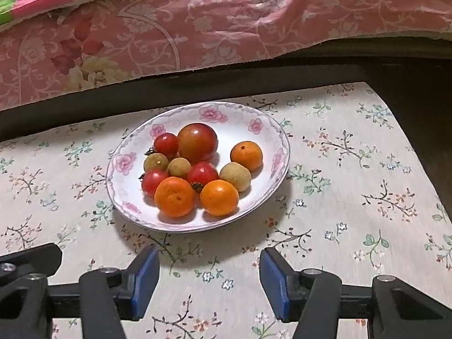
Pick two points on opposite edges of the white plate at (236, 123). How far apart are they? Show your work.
Real size ≈ 17.4 cm
Edges: (107, 187), (289, 146)
Size in the image = √((289 − 107)² + (187 − 146)²) = 187 px
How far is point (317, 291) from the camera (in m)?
0.085
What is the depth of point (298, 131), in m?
0.368
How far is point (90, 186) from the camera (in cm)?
36.5
